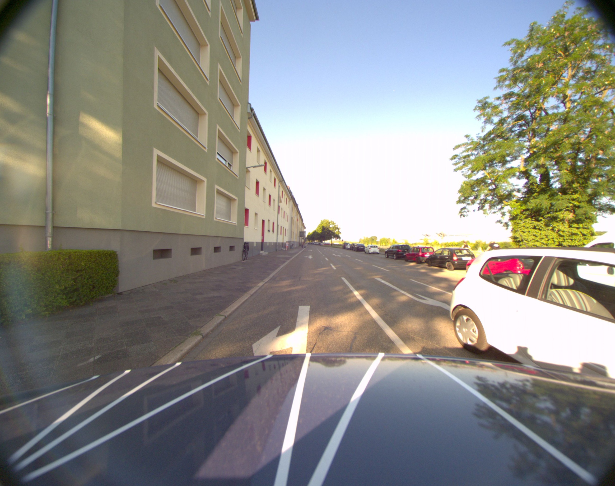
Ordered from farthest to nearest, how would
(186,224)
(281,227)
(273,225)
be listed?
(281,227)
(273,225)
(186,224)

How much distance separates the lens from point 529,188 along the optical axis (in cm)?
1445

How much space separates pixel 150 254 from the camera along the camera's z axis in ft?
21.1

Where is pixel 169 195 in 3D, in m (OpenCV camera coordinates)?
(-4.95, -1.75, 7.66)

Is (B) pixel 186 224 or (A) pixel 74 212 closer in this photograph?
(A) pixel 74 212

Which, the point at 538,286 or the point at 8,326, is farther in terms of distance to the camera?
the point at 8,326

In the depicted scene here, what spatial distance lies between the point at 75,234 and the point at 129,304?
1.92m

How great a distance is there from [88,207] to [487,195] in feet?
77.6

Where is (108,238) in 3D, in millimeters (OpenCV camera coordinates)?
(-4821, -166, 5209)

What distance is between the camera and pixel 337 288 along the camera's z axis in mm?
7578

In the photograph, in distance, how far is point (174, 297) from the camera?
602cm

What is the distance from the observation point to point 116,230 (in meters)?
5.24

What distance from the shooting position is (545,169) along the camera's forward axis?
47.1ft

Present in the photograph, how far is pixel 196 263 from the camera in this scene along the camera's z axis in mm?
9018

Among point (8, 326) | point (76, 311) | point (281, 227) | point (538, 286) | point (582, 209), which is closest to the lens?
point (538, 286)

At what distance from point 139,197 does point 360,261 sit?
16601 millimetres

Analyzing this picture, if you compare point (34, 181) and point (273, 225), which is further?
point (273, 225)

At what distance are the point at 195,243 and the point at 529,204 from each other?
2061 centimetres

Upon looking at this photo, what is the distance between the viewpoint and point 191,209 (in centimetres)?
907

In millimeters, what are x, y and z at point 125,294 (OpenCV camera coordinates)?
(-4772, 1275, 5629)

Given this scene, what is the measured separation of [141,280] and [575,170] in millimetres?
22202

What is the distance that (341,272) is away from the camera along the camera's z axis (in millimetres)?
11713

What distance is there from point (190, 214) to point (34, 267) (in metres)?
5.58
